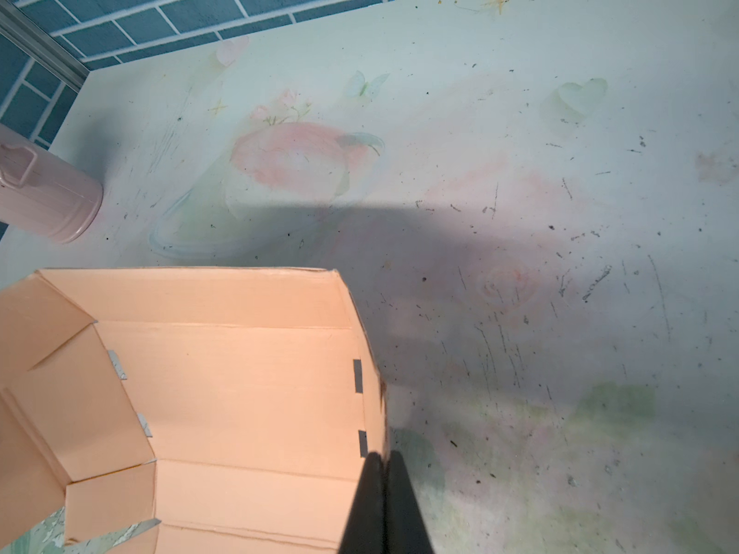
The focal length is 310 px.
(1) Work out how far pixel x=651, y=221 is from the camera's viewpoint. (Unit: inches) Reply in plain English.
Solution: Somewhere near 8.1 inches.
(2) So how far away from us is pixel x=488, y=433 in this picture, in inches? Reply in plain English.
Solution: It's about 7.6 inches away.
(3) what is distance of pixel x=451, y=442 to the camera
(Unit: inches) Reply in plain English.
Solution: Looks like 7.7 inches.
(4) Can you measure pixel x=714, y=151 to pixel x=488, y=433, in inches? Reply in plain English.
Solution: Somewhere around 9.2 inches.
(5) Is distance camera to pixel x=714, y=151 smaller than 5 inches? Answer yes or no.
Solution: no
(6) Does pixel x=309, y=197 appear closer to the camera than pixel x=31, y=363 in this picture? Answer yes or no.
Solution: no
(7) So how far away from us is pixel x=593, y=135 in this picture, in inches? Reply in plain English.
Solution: Close to 9.4 inches.
